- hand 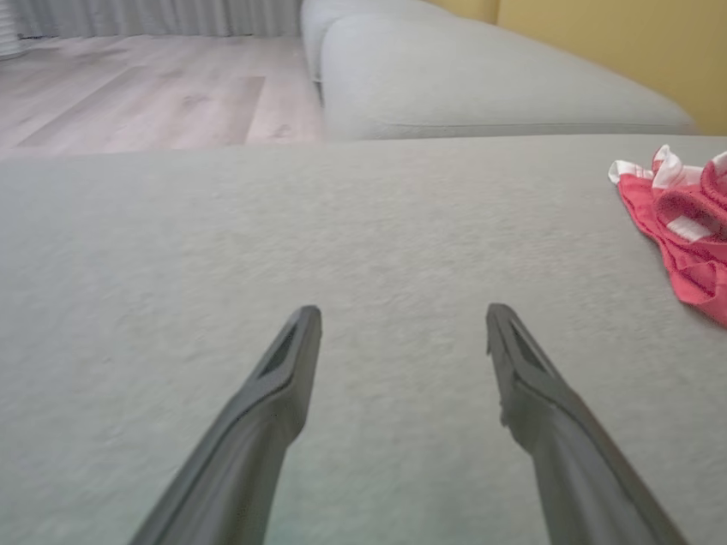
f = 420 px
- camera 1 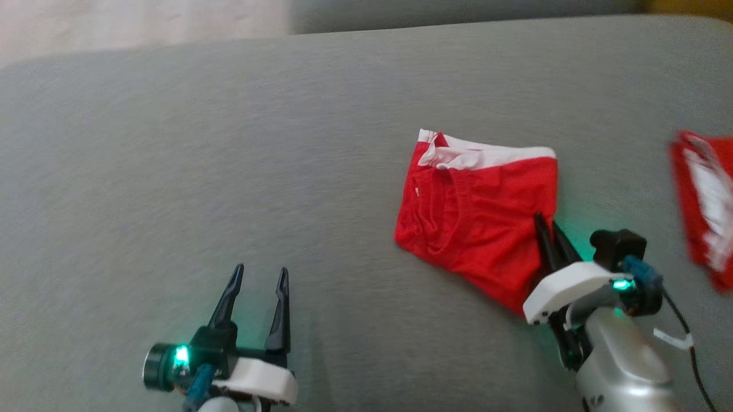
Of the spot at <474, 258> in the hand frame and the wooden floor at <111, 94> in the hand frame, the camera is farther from the wooden floor at <111, 94> in the hand frame.
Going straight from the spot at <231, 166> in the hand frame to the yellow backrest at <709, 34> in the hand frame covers 78.5 centimeters.
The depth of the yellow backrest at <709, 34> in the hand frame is 61.9 centimeters.
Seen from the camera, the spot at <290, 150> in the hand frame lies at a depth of 34.5 centimeters.
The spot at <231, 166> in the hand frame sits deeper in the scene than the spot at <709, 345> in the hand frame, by 15.5 centimeters.
